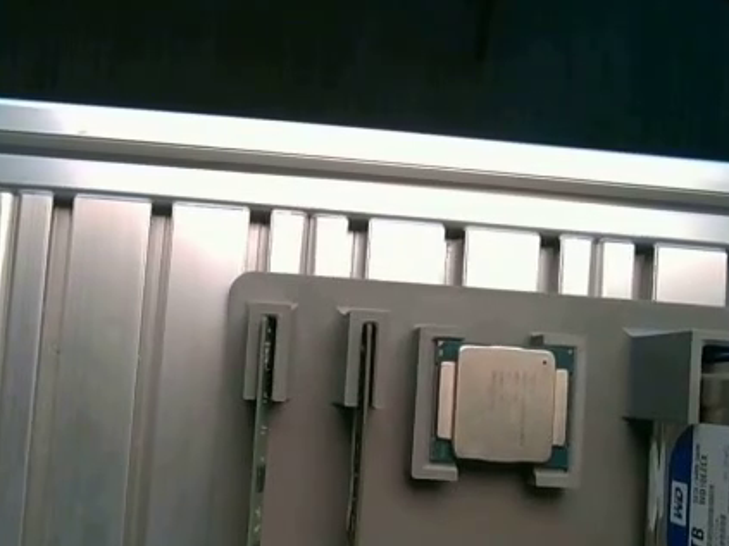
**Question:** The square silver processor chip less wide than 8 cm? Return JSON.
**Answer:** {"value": true}

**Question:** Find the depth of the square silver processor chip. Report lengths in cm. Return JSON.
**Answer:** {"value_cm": 25.3}

